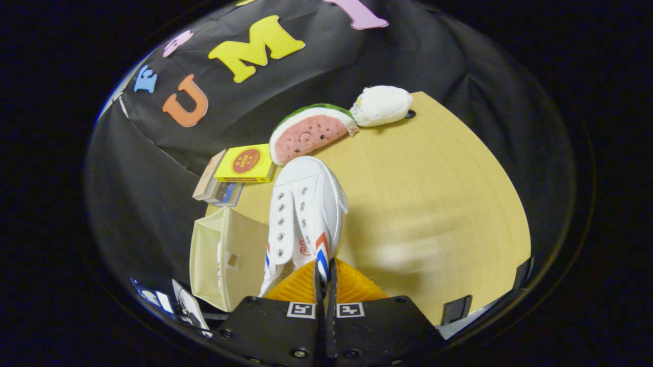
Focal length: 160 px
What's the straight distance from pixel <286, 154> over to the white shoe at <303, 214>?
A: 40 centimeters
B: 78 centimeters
A

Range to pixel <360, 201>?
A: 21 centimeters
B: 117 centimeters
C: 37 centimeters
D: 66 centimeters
C

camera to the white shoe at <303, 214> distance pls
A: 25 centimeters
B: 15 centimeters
B

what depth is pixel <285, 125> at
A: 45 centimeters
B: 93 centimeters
A

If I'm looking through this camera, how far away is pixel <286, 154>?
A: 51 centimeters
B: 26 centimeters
A

